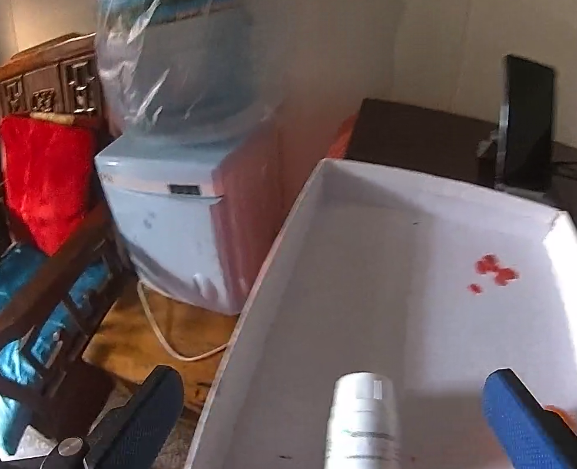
Q1. Would you say the spot at pixel (144,85) sits under 30 centimeters away from the camera?
Options: No | Yes
A1. No

Q2. Is the white bottle at (362,430) less than 40 centimeters from the camera?
Options: No | Yes
A2. Yes

Q3. Depth of the white tray at (279,267) from the viewer?
Options: 5.5 centimeters | 54.3 centimeters | 11.7 centimeters | 25.2 centimeters
A3. 25.2 centimeters

